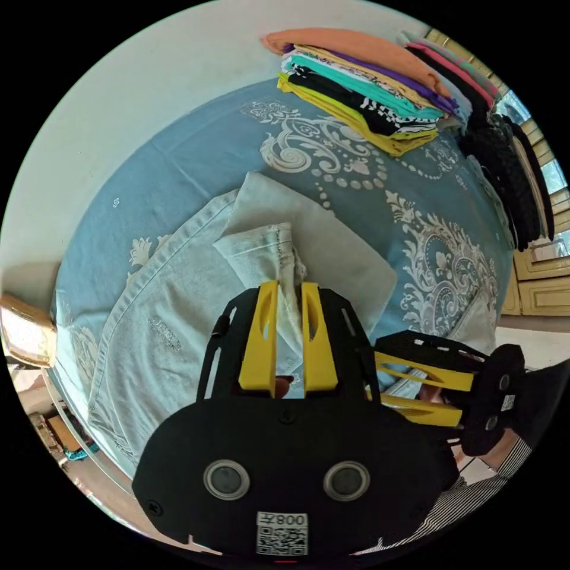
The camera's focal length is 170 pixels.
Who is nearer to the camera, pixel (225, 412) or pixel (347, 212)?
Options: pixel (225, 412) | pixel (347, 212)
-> pixel (225, 412)
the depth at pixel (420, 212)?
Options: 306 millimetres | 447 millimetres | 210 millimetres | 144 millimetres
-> 306 millimetres
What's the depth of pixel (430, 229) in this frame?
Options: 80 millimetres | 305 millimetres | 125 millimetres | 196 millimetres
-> 305 millimetres
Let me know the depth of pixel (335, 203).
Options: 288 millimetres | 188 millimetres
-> 288 millimetres
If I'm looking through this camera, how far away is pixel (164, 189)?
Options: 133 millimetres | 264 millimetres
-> 264 millimetres
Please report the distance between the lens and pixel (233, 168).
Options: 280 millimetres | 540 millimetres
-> 280 millimetres
